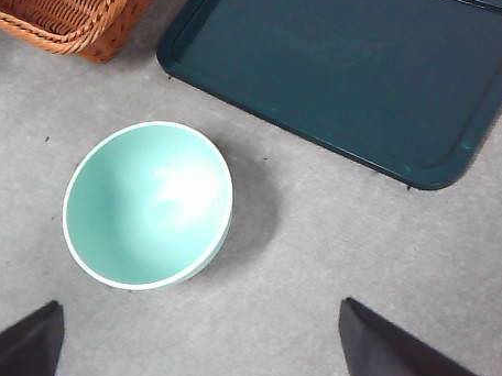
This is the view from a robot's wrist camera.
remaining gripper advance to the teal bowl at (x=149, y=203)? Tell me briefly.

254 millimeters from the fingertips.

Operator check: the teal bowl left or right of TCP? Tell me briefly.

From what I can see, left.

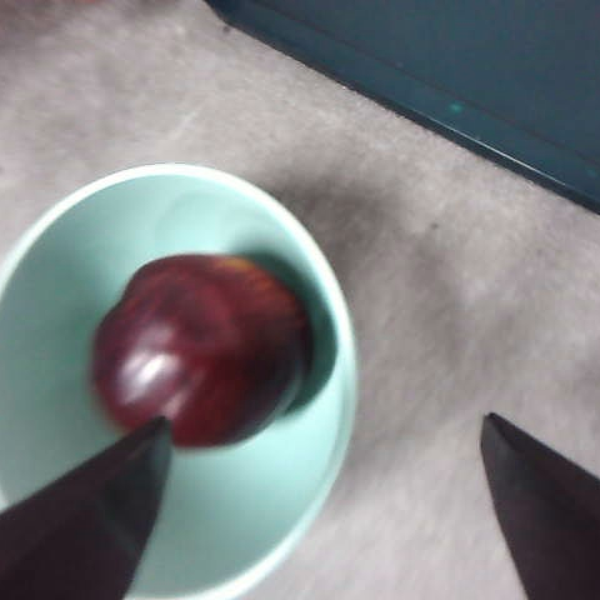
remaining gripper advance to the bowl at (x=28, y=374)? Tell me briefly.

64 millimeters from the fingertips.

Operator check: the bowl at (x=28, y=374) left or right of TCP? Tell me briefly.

From what I can see, left.

